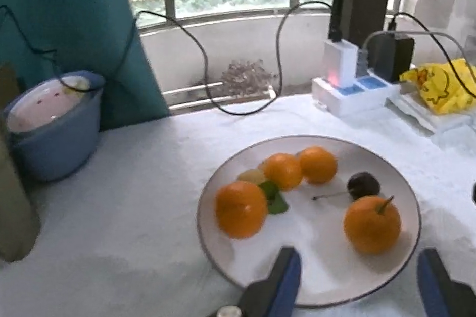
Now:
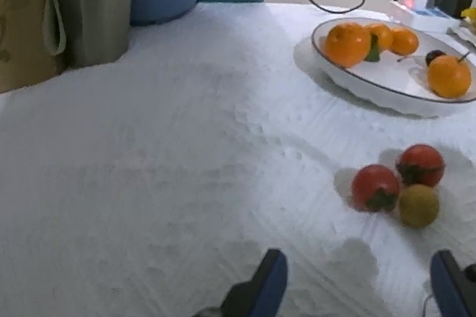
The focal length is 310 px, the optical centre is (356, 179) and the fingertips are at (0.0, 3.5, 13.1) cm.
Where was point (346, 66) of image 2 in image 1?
[248, 236]
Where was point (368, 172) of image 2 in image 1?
out of view
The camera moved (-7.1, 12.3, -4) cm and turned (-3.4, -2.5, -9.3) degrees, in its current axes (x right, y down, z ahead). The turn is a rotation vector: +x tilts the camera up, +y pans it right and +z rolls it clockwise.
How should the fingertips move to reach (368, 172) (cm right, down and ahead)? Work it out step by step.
In image 1: out of view, so can't triangulate
Depth ≈ 17.1 cm
Right of the camera = (x - centre x) · depth / focal length = (368 - 356) · 17.1 / 310 = 0.7 cm
Down from the camera = (y - centre y) · depth / focal length = (172 - 179) · 17.1 / 310 = -0.4 cm
From the fingertips = (right, down, depth) - fingertips = (0.7, -0.4, 17.1) - (0.0, 3.5, 13.1) = (0.7, -3.9, 4.0) cm
If I closed now, would that point be between the fingertips? no
